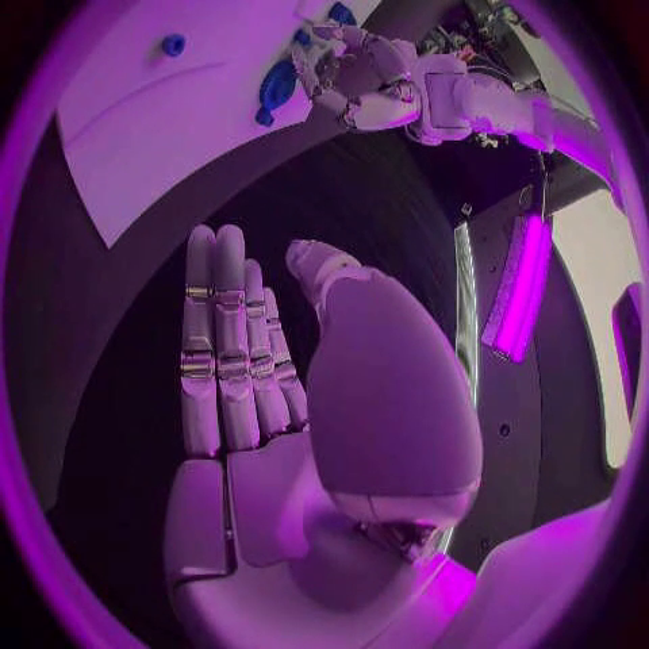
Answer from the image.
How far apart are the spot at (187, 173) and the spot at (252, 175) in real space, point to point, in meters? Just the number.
0.183

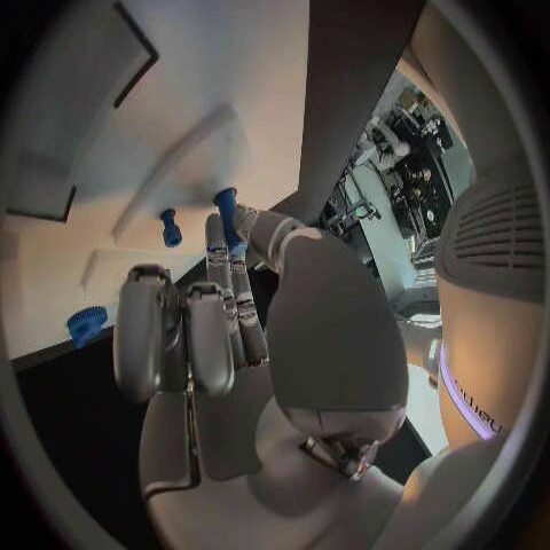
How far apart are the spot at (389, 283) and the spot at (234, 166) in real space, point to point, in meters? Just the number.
3.257

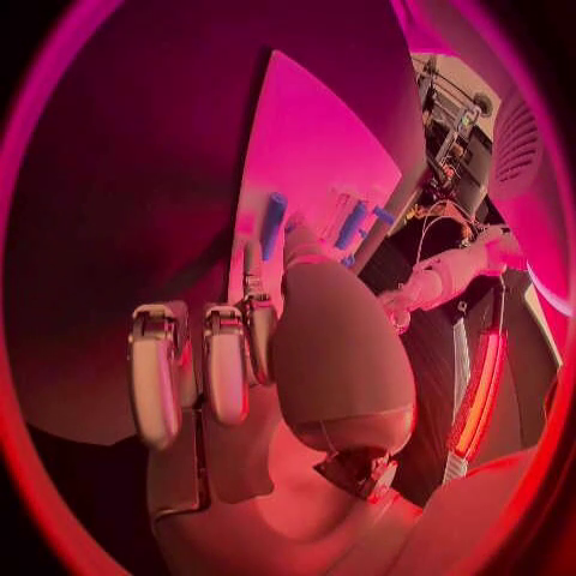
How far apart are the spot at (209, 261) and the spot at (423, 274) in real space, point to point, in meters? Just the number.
0.493

